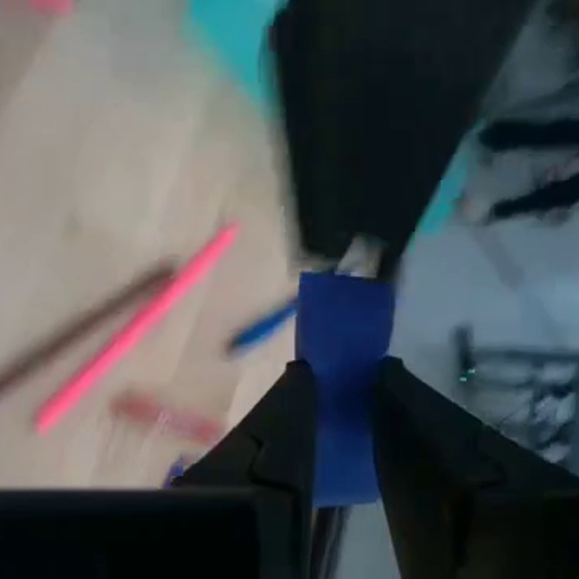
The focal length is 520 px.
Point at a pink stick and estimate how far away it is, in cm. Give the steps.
Pixel: (198, 266)
Endpoints: (36, 427), (237, 228)
Size in pixels = √((237 - 36)² + (427 - 228)²) = 283 px
True size ≈ 16.4 cm
Depth = focal length × true size / size in pixels = 520 × 16.4 / 283 = 30.1 cm
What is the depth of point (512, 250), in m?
3.150
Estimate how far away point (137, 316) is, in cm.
28.3
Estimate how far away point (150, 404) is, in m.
0.289
